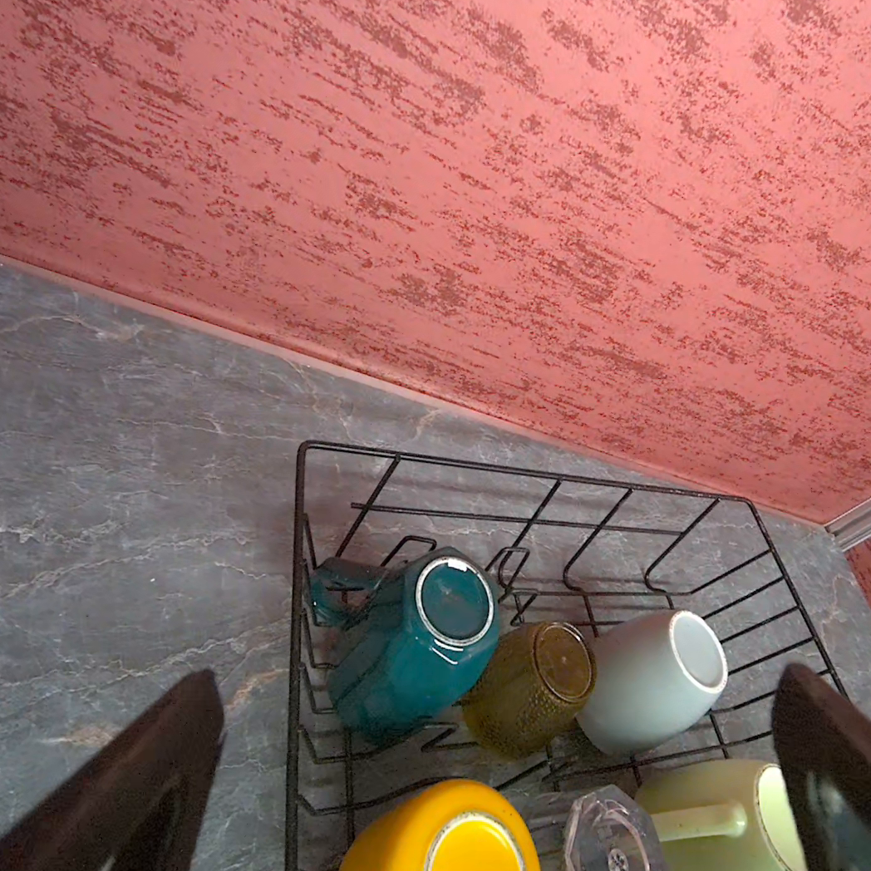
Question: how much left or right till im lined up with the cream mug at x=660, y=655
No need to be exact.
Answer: Right: 4 inches

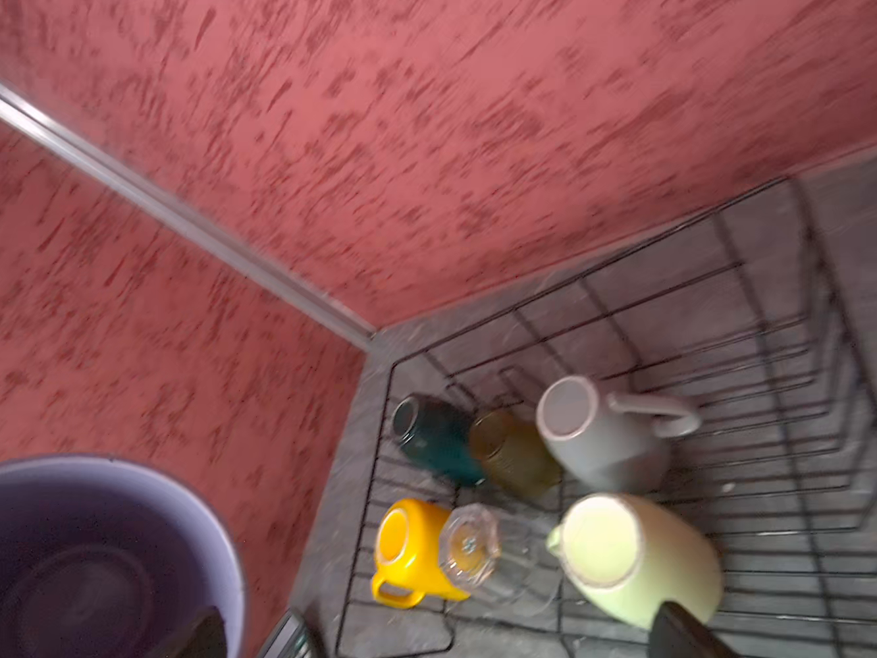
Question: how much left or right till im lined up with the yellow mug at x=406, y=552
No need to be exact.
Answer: Left: 1 inch

